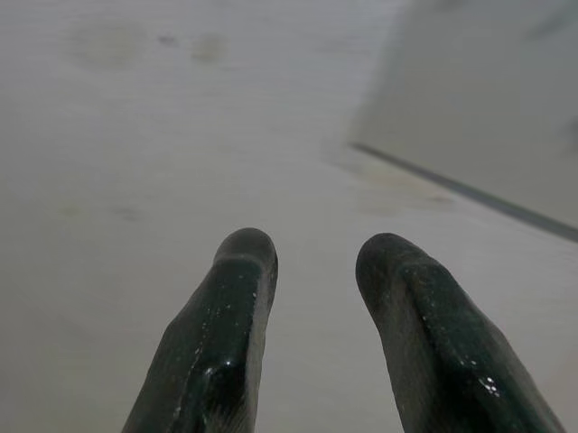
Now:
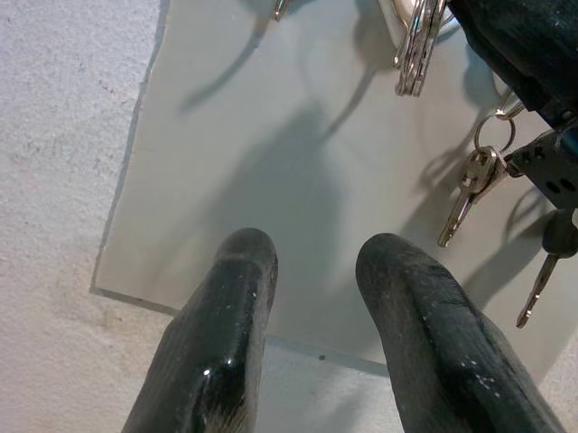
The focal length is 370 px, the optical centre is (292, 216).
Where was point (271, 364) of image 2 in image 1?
[466, 213]
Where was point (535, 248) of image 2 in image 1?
out of view
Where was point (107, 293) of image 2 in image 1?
[359, 144]
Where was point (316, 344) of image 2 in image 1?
[506, 200]
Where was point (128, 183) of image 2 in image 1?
[389, 62]
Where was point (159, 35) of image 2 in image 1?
out of view
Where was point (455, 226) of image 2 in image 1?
out of view
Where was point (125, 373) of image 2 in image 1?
[358, 206]
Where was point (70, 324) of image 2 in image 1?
[331, 165]
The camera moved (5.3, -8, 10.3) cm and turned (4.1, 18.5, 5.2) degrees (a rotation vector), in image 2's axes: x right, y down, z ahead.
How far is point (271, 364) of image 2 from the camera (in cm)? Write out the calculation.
Same point in image 1: (466, 213)
Lens distortion: small
Corrected for the turn = (466, 213) rotated by (-4.1, -18.5, -5.2) degrees = (336, 230)
Shift in y = 230 - 364 = -134 px
Pixels from centre = 230 - 216 = 14 px
Depth = (focal length · move down - pixels from centre · move ahead) / shift = (370 · (-8) - 14 · 10.3) / (-134) = (-2960 - 144.2) / (-134) = -3104.2 / (-134) = 23.2 cm
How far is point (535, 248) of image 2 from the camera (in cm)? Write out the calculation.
Same point in image 1: out of view, so can't triangulate
Depth by eye ≈ 22.0 cm
